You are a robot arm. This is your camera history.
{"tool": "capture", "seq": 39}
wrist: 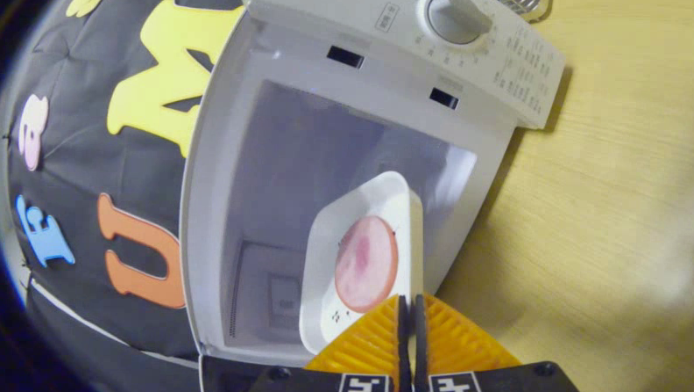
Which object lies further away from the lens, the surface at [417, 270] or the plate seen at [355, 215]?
the plate seen at [355, 215]
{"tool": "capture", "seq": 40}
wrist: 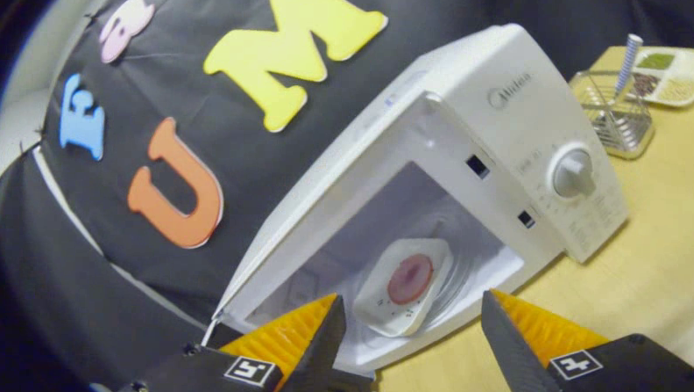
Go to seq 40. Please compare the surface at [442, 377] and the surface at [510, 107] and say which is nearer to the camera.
the surface at [510, 107]
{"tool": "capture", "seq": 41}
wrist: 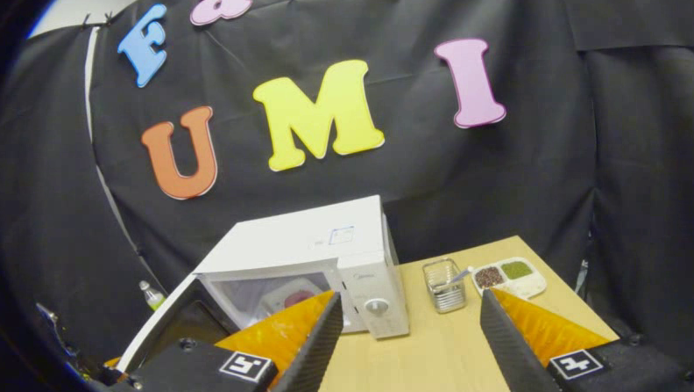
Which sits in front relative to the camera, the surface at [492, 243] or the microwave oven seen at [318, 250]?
the microwave oven seen at [318, 250]
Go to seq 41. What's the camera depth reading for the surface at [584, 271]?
914 millimeters
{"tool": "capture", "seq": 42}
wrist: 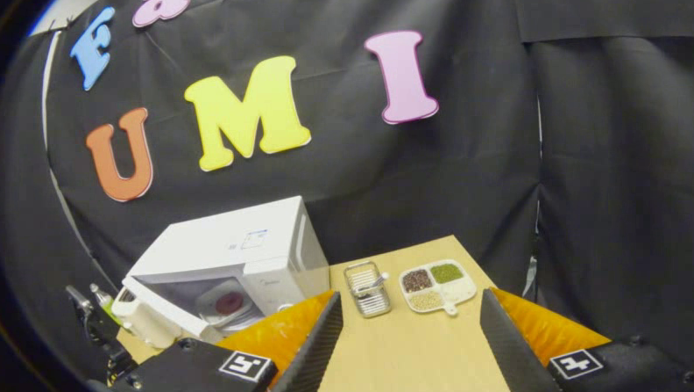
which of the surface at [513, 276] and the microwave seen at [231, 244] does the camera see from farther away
the surface at [513, 276]
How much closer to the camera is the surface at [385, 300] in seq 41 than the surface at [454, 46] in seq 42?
215 millimeters
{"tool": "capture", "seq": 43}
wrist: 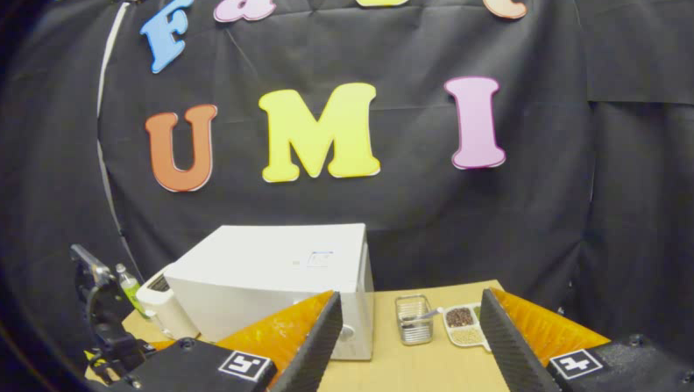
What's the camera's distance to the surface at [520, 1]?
578 millimeters
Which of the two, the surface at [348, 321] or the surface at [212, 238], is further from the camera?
the surface at [212, 238]
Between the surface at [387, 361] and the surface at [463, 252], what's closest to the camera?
the surface at [387, 361]
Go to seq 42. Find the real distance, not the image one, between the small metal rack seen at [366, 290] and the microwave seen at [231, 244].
310 millimeters
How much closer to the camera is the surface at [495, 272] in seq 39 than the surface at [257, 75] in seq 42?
516 millimeters
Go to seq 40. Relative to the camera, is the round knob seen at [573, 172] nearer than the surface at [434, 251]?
yes
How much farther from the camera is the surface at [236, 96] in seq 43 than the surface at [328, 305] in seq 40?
636 millimeters
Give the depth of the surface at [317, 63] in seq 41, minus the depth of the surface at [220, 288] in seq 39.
546 millimeters
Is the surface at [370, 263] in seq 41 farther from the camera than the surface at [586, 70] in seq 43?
no
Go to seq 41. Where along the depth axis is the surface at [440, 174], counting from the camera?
810 millimeters
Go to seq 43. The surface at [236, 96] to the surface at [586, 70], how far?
1179 millimeters
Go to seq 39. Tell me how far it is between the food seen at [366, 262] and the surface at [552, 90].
208 millimeters
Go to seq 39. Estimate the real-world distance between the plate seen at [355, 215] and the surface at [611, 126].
214 millimeters
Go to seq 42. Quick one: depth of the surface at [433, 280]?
610 millimeters
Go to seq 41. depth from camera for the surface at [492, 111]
723 millimeters
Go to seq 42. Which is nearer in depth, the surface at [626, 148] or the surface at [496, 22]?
the surface at [626, 148]
